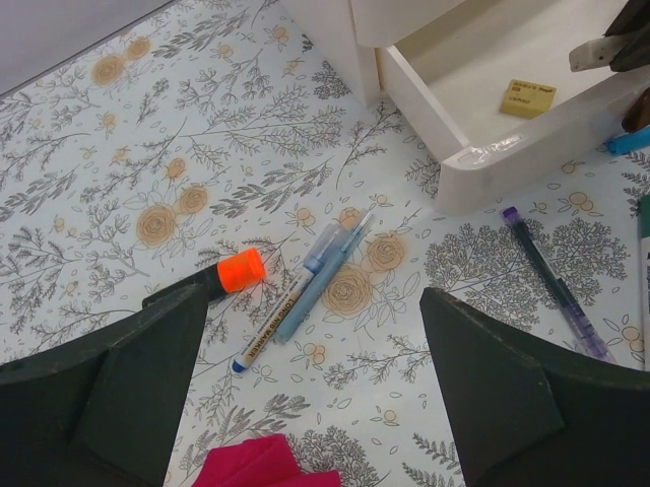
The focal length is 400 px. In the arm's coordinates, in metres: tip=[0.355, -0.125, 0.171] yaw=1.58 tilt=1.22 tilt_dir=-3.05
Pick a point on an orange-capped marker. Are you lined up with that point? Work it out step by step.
Orange-capped marker: pixel (238, 271)
Going straight down, the gripper lands at: (357, 338)
Error right in the image: about -0.089 m
Error up in the image: about 0.050 m
Image right, in the arm's axes = (cos(yaw), sin(yaw)) = (cos(1.58), sin(1.58)) = (-0.009, 1.000)
Image up, in the arm's axes = (-sin(yaw), cos(yaw)) = (-1.000, -0.009)
Move = error right * image right + error up * image up = -0.089 * (-0.009, 1.000) + 0.050 * (-1.000, -0.009) = (-0.049, -0.089) m
New position = tip + move = (0.355, -0.125) + (-0.049, -0.089) = (0.306, -0.214) m
Length of the move = sqrt((-0.049)^2 + (-0.089)^2) = 0.102 m
Lined up (within 0.02 m)? 0.102 >= 0.02, so no
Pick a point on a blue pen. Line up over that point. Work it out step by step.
Blue pen: pixel (339, 256)
Going straight down, the gripper lands at: (357, 338)
Error right in the image: about -0.010 m
Error up in the image: about 0.059 m
Image right, in the arm's axes = (cos(yaw), sin(yaw)) = (cos(1.58), sin(1.58)) = (-0.009, 1.000)
Image up, in the arm's axes = (-sin(yaw), cos(yaw)) = (-1.000, -0.009)
Move = error right * image right + error up * image up = -0.010 * (-0.009, 1.000) + 0.059 * (-1.000, -0.009) = (-0.059, -0.011) m
New position = tip + move = (0.355, -0.125) + (-0.059, -0.011) = (0.296, -0.136) m
Length of the move = sqrt((-0.059)^2 + (-0.011)^2) = 0.060 m
Lined up before the move (within 0.02 m)? 0.060 >= 0.02, so no
